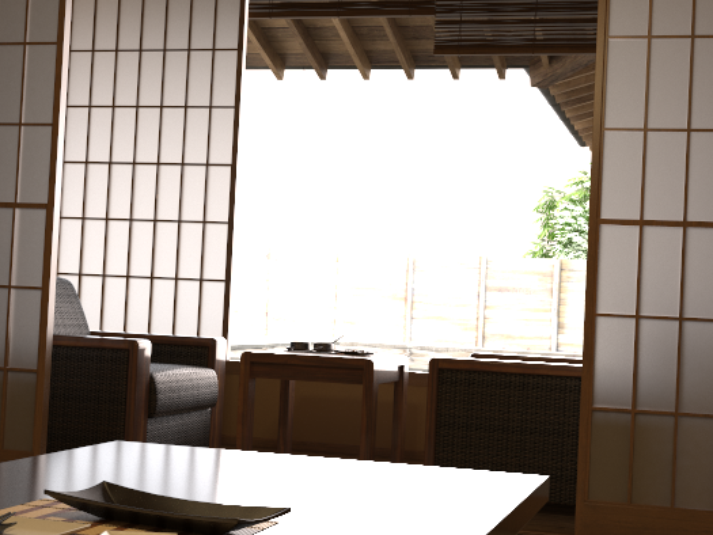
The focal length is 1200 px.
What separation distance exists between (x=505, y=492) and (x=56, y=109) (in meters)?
2.70

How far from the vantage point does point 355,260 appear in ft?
39.8

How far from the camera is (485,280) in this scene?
462 inches

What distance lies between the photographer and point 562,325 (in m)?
11.5

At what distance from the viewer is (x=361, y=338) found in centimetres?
1206

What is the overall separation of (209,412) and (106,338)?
2.64 ft

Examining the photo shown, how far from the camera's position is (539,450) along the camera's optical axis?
4.13 metres

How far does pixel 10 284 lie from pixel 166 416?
867 millimetres

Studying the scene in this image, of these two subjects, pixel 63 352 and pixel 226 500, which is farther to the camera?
pixel 63 352

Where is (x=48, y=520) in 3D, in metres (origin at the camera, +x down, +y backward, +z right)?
(0.35, -1.67, -0.42)

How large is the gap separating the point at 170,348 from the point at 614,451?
8.19ft

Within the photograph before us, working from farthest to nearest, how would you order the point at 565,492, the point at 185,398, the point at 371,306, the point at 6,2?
1. the point at 371,306
2. the point at 6,2
3. the point at 185,398
4. the point at 565,492

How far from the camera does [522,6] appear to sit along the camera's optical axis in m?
5.65

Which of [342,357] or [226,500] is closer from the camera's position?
[226,500]

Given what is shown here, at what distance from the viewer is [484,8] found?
224 inches

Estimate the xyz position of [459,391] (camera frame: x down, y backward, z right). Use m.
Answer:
(0.44, -4.22, 0.36)

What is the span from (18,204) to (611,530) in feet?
7.76

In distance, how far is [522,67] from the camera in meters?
7.39

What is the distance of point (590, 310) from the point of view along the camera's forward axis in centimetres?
378

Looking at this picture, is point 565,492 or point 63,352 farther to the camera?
point 63,352

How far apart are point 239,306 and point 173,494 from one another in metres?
10.5

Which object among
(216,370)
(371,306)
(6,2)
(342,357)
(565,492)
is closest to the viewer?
(565,492)

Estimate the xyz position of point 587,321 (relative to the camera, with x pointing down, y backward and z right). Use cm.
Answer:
(17, -378, 73)
